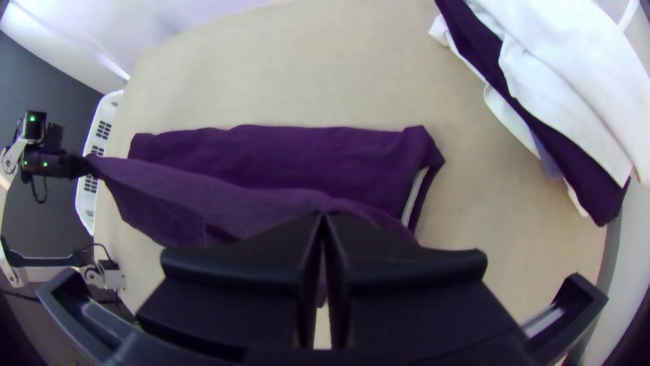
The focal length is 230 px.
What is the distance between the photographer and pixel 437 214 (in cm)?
22.0

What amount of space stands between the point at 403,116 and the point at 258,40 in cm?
28.6

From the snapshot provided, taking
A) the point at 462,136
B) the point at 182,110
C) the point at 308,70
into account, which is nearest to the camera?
the point at 462,136

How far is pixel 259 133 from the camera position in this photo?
0.920 feet

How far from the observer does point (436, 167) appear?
23.0 centimetres

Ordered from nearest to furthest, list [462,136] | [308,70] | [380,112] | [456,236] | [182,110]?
1. [456,236]
2. [462,136]
3. [380,112]
4. [308,70]
5. [182,110]

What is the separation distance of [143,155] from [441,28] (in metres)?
0.52

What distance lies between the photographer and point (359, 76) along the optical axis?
289 millimetres

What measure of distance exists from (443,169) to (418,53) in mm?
157

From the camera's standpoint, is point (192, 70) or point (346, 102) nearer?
point (346, 102)

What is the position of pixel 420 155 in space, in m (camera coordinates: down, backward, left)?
(0.000, -0.222, -0.096)

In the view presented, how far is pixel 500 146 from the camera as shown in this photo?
0.699 feet

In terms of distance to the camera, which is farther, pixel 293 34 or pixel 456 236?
pixel 293 34

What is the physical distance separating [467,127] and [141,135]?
555 millimetres

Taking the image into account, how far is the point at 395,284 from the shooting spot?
4.0 cm

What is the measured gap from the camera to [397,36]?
28.8cm

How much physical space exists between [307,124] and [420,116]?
13.8 centimetres

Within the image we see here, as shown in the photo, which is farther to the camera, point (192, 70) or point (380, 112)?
point (192, 70)

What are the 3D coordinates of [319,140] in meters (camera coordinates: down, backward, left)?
(-0.016, -0.251, 0.007)

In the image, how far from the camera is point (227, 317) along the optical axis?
0.106 ft

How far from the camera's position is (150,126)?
0.42m

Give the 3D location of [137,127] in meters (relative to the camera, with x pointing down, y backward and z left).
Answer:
(-0.072, -0.446, 0.480)

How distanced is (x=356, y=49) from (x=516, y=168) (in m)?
0.26
